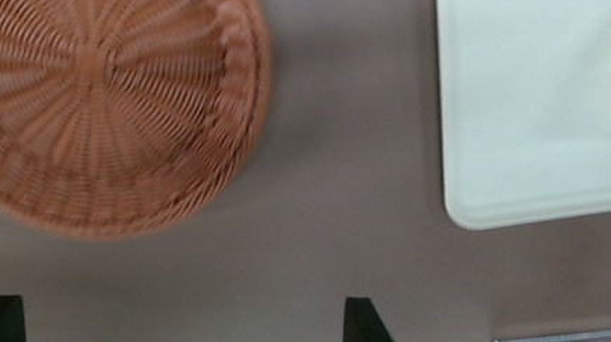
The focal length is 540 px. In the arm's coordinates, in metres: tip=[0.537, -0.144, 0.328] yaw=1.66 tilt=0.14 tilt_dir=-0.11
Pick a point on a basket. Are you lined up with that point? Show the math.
Basket: at (83, 53)
Going straight down, the gripper lands at: (222, 85)
Offset right in the image ≈ -0.118 m
Offset up in the image ≈ 0.027 m
Image right, in the arm's axes = (cos(yaw), sin(yaw)) = (cos(1.66), sin(1.66)) = (-0.089, 0.996)
Image up, in the arm's axes = (-sin(yaw), cos(yaw)) = (-0.996, -0.089)
Move = offset right × image right + offset up × image up = -0.118 × (-0.089, 0.996) + 0.027 × (-0.996, -0.089) = (-0.016, -0.120) m
New position = tip + move = (0.537, -0.144) + (-0.016, -0.120) = (0.521, -0.264) m
Length of the move = √((-0.016)² + (-0.120)²) = 0.121 m
Lined up (within 0.02 m)? 0.121 ≥ 0.02, so no
